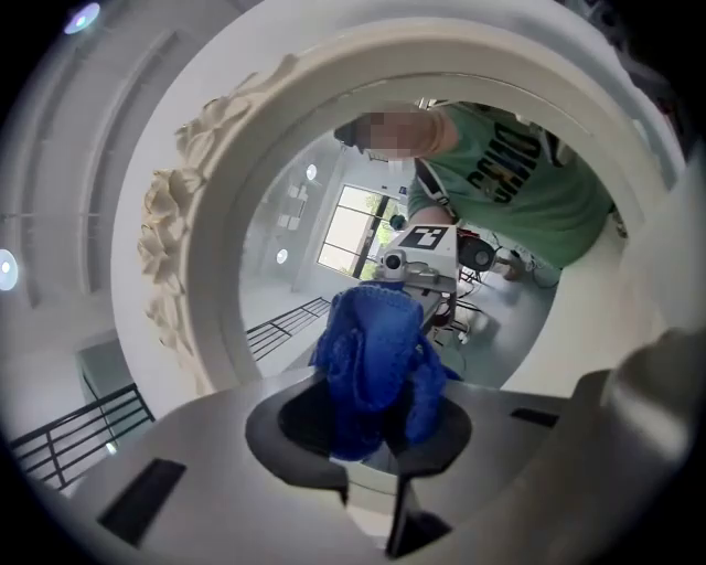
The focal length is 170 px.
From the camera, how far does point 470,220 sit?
1.542 ft

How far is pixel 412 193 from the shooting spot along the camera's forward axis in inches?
21.15

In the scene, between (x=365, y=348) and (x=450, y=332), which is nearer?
(x=365, y=348)

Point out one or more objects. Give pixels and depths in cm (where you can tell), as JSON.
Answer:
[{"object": "mirror", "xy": [332, 222]}, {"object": "cloth", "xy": [370, 354], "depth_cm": 8.9}]

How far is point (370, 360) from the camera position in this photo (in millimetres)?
89

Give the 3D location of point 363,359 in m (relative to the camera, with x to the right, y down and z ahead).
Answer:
(0.006, 0.043, 0.090)

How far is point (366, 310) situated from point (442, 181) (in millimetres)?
531

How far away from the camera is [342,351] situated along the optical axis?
0.094 m

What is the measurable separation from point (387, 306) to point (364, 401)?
2.26 inches

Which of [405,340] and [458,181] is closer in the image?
[405,340]

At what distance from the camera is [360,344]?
9.2 cm

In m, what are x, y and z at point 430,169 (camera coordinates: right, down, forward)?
(0.237, -0.347, 0.420)

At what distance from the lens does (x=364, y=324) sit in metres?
0.097

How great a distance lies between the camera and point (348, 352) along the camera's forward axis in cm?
9.4

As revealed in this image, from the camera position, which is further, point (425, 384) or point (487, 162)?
point (487, 162)

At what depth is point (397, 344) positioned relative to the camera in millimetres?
87

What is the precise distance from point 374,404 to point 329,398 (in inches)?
1.05

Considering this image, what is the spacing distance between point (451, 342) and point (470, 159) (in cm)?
214.3
